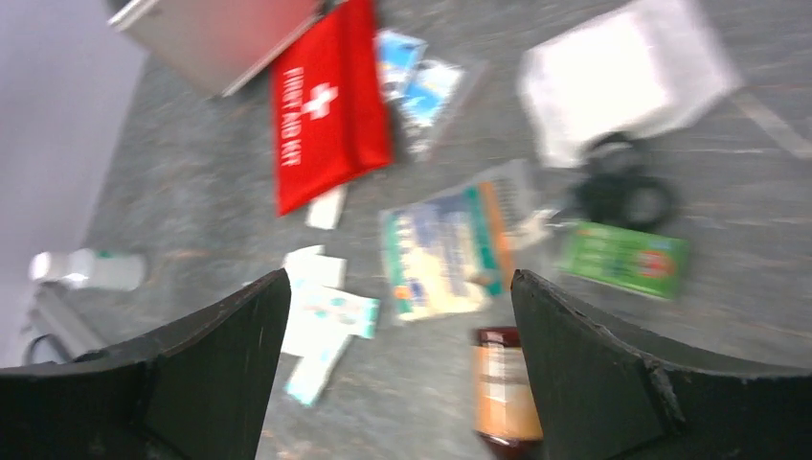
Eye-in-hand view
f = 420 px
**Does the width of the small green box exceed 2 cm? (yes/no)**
Yes

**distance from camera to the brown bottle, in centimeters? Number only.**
23.0

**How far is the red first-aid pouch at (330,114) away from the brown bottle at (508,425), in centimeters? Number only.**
28.0

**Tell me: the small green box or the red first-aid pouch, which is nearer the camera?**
small green box

